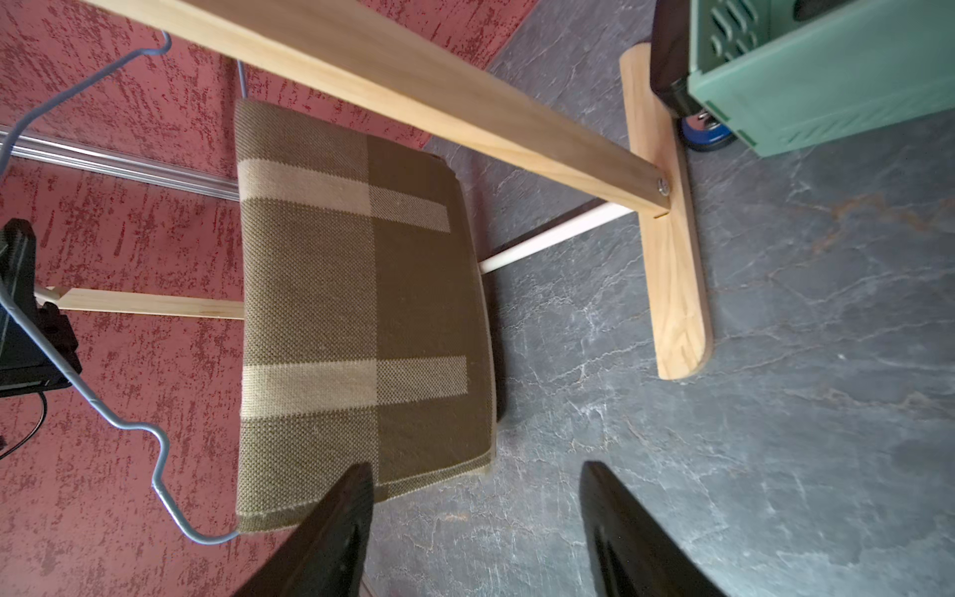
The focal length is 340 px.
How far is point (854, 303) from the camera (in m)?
0.156
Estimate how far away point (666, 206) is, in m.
0.215
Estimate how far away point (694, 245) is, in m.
0.208
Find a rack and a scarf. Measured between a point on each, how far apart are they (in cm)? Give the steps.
Rack: at (412, 99), depth: about 11.9 cm
Scarf: at (361, 309), depth: about 24.9 cm
Offset across the image: about 9.7 cm
Depth offset = 24.9 - 11.9 = 13.0 cm
Total distance = sqrt(offset across the image^2 + depth offset^2) = sqrt(9.7^2 + 13.0^2) = 16.2 cm
